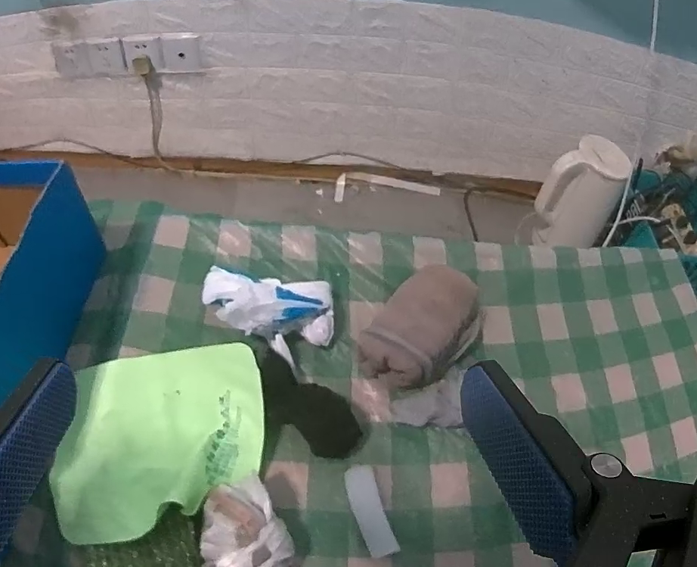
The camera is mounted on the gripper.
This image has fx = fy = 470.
Depth to the surface at column 82, row 336, please. -> 0.337 m
Please give distance of the surface at column 301, row 417 from the surface at column 497, row 263. -> 0.232 m
Could you work out the distance between the surface at column 291, row 338 and the surface at column 170, row 300? -> 0.104 m
From the camera's point of view, which is nearer: the surface at column 301, row 417 or the surface at column 405, row 123? -> The surface at column 301, row 417
Work out how far the surface at column 395, row 239 is from the surface at column 82, row 336. -> 0.286 m
what is distance of the surface at column 170, row 300 to the camera -> 0.363 m
